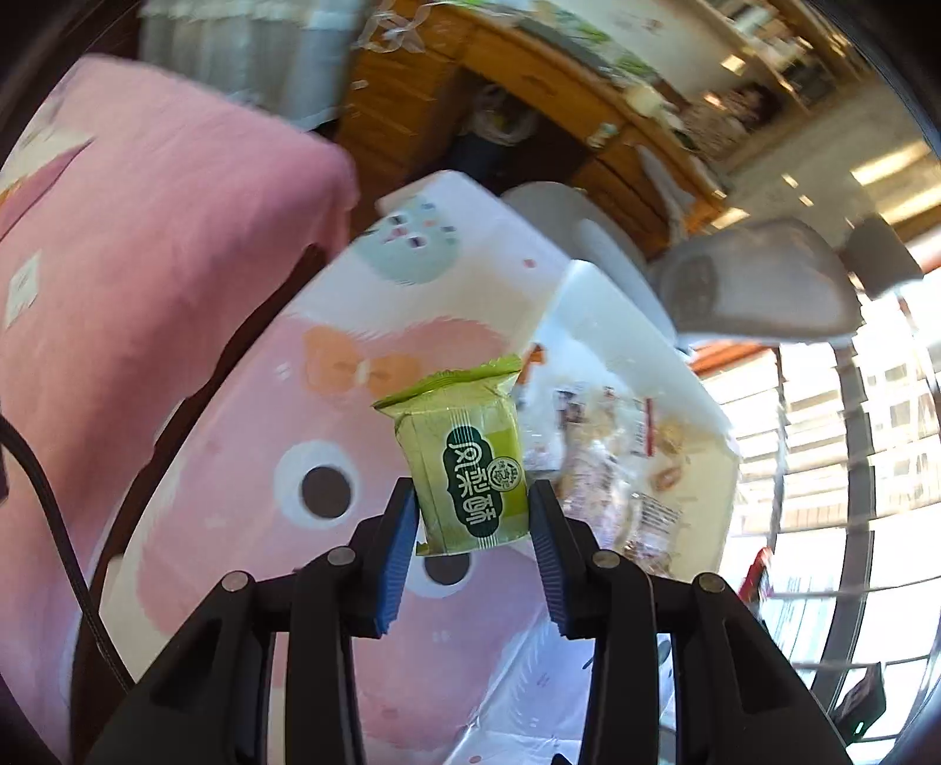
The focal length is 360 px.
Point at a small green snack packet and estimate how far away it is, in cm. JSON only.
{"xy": [465, 465], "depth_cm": 10.9}
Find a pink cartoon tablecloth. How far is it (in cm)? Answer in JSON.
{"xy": [247, 530], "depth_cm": 22.6}
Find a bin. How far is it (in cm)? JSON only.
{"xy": [665, 353], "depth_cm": 34.8}
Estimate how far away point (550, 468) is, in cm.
26.1
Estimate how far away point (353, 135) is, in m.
1.042
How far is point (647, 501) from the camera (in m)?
0.329
